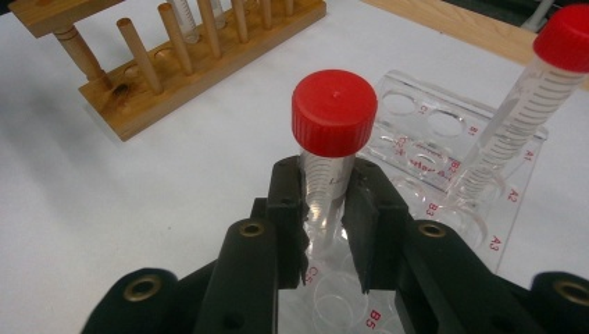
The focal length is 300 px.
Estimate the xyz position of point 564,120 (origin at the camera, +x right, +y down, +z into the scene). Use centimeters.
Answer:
(20.9, -3.6, 23.1)

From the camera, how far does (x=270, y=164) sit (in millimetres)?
218

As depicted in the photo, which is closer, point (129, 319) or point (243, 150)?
point (129, 319)

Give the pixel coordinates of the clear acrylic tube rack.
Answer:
[445, 139]

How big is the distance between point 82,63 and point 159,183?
0.108 metres

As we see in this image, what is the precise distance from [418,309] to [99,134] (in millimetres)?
260

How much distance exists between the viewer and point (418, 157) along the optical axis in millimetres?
134

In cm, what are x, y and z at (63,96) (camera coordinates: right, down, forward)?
(-20.6, -6.2, 26.8)

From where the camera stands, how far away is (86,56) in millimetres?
221

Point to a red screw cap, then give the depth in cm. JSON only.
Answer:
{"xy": [332, 131], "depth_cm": 5.7}

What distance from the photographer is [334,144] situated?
0.194ft

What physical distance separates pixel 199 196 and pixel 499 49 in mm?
333

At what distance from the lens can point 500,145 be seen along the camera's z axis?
0.126 m

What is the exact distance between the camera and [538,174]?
0.205 m

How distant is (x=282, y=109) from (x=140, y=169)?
117 millimetres

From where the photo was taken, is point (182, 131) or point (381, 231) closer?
point (381, 231)

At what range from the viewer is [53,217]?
20.0 centimetres

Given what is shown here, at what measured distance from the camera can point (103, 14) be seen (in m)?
0.345

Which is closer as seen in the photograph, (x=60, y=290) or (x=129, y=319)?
(x=129, y=319)
